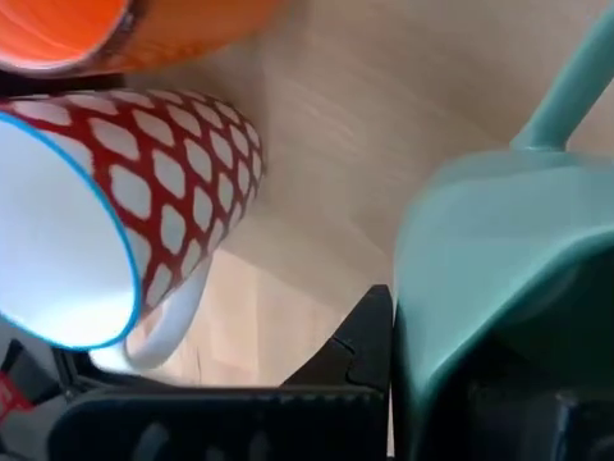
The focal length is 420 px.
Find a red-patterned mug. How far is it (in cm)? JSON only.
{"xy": [108, 177], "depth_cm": 11.7}
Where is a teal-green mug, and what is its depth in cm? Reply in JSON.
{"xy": [605, 281], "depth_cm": 10.2}
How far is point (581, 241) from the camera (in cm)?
6.5
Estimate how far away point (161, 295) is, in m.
0.140
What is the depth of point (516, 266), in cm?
7.0
